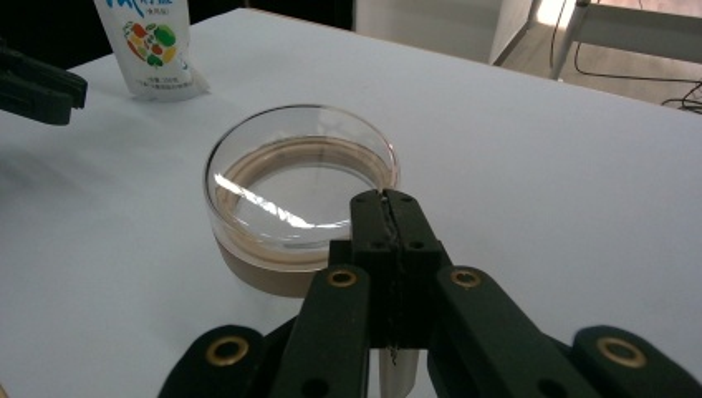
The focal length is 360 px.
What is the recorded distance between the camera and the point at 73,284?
23.0 centimetres

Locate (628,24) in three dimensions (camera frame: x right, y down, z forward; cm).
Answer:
(101.8, -63.9, 130.9)

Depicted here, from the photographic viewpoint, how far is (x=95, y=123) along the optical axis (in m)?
0.366

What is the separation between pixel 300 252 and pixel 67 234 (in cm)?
24.3

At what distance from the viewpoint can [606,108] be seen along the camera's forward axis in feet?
1.193

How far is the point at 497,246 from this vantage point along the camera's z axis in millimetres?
246

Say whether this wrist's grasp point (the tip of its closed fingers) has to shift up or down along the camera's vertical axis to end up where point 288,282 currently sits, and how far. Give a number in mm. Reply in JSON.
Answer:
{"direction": "down", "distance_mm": 20}

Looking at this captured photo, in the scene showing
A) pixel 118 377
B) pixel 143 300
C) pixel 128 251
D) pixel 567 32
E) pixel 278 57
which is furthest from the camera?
pixel 567 32

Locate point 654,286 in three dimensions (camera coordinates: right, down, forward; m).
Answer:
(0.188, 0.054, 0.221)

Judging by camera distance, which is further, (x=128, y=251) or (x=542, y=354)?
(x=128, y=251)

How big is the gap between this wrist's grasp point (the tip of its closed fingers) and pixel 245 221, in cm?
5.3

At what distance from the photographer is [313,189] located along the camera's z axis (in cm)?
16.1

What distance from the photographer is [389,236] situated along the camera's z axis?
8.6 cm

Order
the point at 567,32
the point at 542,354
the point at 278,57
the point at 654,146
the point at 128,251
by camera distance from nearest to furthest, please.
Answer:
the point at 542,354 → the point at 128,251 → the point at 654,146 → the point at 278,57 → the point at 567,32

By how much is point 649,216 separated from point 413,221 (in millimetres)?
264

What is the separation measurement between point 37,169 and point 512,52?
2.125 meters

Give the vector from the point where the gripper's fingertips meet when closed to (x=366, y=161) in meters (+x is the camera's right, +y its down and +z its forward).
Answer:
(-0.002, -0.023, 0.049)

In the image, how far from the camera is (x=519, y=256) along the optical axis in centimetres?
23.9

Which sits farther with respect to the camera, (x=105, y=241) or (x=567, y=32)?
(x=567, y=32)

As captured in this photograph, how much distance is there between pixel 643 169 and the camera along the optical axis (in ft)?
0.971

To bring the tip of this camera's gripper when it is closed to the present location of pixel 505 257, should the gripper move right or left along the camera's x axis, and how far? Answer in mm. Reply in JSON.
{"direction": "right", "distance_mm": 94}

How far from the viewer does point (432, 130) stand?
345 mm

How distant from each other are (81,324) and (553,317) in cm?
27.7

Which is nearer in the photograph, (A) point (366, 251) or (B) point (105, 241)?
(A) point (366, 251)

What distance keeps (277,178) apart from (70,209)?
0.221 m

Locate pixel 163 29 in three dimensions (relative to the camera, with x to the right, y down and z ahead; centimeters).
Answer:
(-18.2, -16.5, 34.8)

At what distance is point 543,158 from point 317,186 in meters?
0.238
